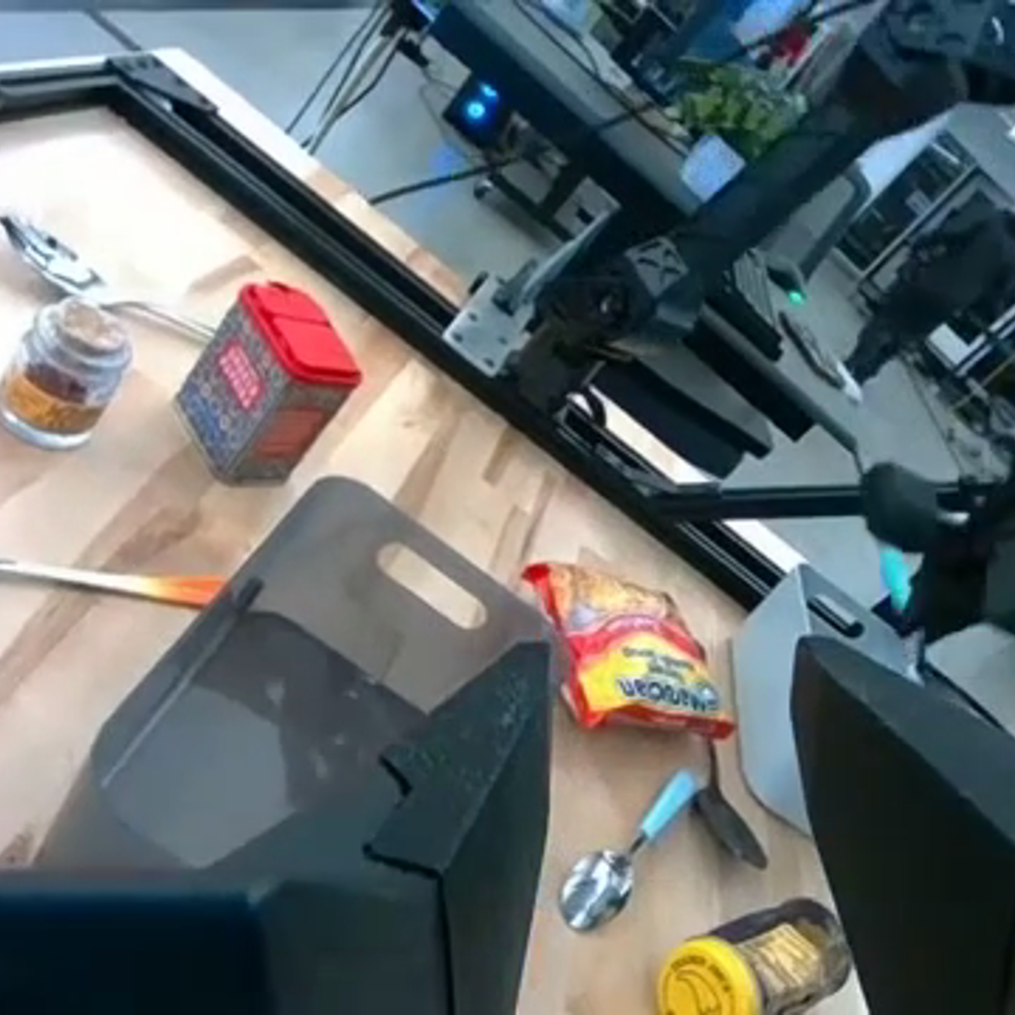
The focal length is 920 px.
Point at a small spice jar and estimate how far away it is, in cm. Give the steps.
Pixel: (69, 365)
Endpoints: (30, 441), (97, 308)
Size in pixels = √((97 − 30)² + (441 − 308)²) = 149 px
Real size ≈ 6.6 cm
Depth = focal length × real size ÷ size in pixels = 920 × 6.6 ÷ 149 = 40.8 cm
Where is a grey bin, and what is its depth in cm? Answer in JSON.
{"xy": [314, 663], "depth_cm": 42.0}
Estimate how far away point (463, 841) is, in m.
0.063
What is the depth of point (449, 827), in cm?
6.3
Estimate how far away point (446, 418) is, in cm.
66.2
